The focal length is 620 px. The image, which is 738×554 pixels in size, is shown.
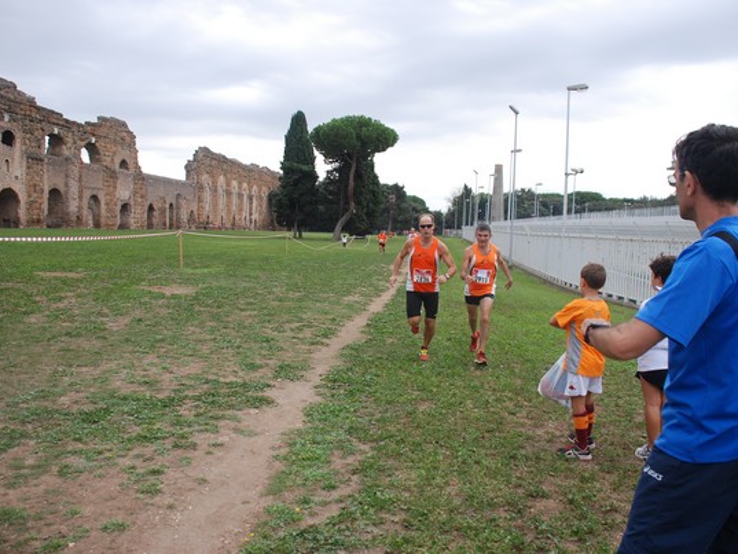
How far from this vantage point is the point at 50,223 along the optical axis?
34.6 meters

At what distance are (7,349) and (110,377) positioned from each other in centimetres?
174

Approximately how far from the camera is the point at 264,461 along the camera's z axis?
4.27m

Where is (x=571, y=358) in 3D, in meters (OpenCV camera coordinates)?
(1.53, 0.61, 4.65)

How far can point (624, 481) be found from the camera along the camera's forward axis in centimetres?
415

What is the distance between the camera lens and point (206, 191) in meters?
56.6

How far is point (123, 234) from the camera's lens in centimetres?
3285

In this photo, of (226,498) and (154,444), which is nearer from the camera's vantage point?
(226,498)

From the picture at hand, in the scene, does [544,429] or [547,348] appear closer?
[544,429]

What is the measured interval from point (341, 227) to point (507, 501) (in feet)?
170

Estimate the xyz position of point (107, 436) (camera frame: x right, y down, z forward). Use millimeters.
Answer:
(-1905, 1164, 4548)

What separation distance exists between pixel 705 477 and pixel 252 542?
7.20 feet

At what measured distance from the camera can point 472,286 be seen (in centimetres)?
790

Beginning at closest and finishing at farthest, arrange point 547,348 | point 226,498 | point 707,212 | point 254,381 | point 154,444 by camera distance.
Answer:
point 707,212 → point 226,498 → point 154,444 → point 254,381 → point 547,348

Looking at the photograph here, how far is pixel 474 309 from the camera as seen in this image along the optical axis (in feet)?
26.5

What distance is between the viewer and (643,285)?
47.3 feet

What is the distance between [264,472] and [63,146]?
36.9 meters

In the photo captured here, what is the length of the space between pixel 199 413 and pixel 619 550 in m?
3.89

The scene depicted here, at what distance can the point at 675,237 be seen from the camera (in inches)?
516

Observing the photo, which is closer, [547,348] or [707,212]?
[707,212]

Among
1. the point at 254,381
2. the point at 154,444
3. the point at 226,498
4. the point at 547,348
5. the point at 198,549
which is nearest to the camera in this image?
the point at 198,549

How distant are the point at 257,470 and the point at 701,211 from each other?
10.3ft

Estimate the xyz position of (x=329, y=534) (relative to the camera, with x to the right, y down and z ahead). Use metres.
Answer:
(-0.21, 1.35, 3.25)
